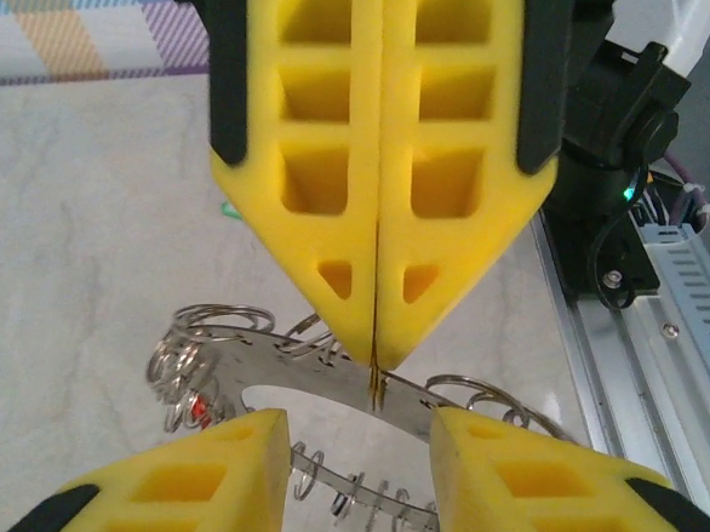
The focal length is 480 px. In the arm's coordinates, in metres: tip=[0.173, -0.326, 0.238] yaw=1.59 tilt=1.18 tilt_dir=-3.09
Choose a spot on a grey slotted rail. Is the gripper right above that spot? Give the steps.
Grey slotted rail: pixel (690, 313)
Where the gripper would land: (359, 433)
Offset right in the image ≈ 0.226 m
Offset up in the image ≈ 0.160 m
Image right, in the arm's axes = (cos(yaw), sin(yaw)) = (cos(1.59), sin(1.59)) = (-0.019, 1.000)
Image up, in the arm's axes = (-sin(yaw), cos(yaw)) = (-1.000, -0.019)
Move = offset right × image right + offset up × image up = 0.226 × (-0.019, 1.000) + 0.160 × (-1.000, -0.019) = (-0.164, 0.223) m
New position = tip + move = (0.173, -0.326) + (-0.164, 0.223) = (0.009, -0.103) m
Length of the move = √((-0.164)² + 0.223²) = 0.277 m
Lined up (within 0.02 m)? 0.277 ≥ 0.02, so no
